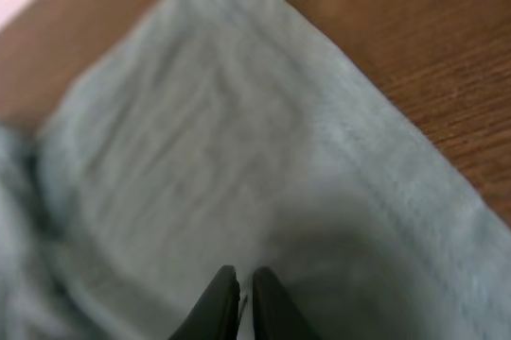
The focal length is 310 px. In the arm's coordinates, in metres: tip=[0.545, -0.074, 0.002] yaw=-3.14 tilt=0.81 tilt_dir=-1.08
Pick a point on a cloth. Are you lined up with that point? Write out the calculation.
Cloth: pixel (226, 152)
Going straight down, the gripper lands at: (256, 279)
Gap right in the picture: about -0.012 m
Gap up in the picture: about 0.047 m
Picture right, in the arm's axes = (cos(yaw), sin(yaw)) = (cos(-3.14), sin(-3.14)) = (-1.000, -0.002)
Picture up, in the arm's axes = (-sin(yaw), cos(yaw)) = (0.002, -1.000)
Move = gap right * picture right + gap up * picture up = -0.012 * (-1.000, -0.002) + 0.047 * (0.002, -1.000) = (0.012, -0.047) m
New position = tip + move = (0.545, -0.074) + (0.012, -0.047) = (0.557, -0.121) m
Distance to move = sqrt(0.012^2 + (-0.047)^2) = 0.049 m
Lined up (within 0.02 m)? 0.049 >= 0.02, so no
